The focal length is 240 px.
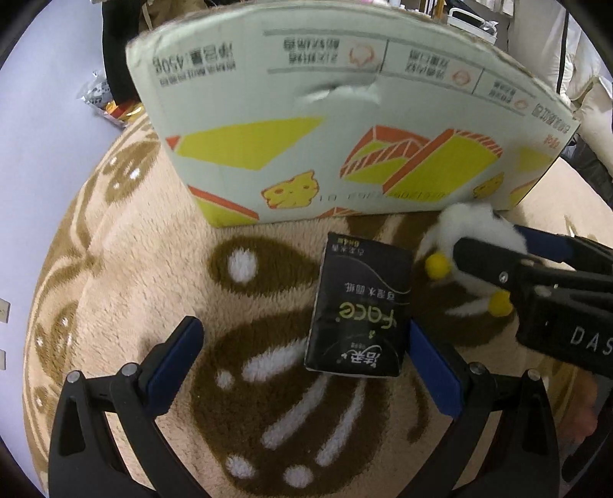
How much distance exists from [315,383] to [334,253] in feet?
0.219

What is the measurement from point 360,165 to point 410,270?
5.6 centimetres

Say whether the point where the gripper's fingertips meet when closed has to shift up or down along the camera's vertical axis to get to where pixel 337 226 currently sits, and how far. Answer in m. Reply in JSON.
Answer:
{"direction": "up", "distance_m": 0.048}

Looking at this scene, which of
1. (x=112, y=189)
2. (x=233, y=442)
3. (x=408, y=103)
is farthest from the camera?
(x=112, y=189)

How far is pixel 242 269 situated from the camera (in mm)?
127

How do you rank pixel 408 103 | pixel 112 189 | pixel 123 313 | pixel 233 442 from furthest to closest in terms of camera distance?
pixel 112 189
pixel 123 313
pixel 233 442
pixel 408 103

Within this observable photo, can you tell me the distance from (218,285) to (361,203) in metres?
0.091

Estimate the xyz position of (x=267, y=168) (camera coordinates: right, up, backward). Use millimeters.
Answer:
(-15, 34, -95)

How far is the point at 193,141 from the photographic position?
76mm

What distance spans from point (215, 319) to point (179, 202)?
85mm

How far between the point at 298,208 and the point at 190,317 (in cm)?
7.8

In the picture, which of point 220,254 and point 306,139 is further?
point 220,254

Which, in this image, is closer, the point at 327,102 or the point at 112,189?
the point at 327,102

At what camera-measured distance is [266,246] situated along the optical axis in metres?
0.132

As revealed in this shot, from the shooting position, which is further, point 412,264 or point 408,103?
point 412,264

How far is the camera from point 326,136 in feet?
0.270

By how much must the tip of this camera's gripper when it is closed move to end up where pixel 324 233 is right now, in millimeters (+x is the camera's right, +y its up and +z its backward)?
(12, 44, -4)

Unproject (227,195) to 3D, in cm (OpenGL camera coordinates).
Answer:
(-3.6, 2.6, -10.8)

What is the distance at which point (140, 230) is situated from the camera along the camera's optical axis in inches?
5.48

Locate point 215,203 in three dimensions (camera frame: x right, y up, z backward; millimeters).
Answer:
(-44, 24, -112)

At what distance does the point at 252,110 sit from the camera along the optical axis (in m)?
0.068

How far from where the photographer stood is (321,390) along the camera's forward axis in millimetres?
105

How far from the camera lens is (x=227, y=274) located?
0.126 metres

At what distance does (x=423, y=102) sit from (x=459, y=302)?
11.6cm

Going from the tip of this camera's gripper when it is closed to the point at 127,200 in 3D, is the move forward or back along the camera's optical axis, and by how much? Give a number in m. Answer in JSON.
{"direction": "forward", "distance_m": 0.024}

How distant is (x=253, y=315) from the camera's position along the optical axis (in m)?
0.119

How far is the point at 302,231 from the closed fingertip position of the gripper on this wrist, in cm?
4.6
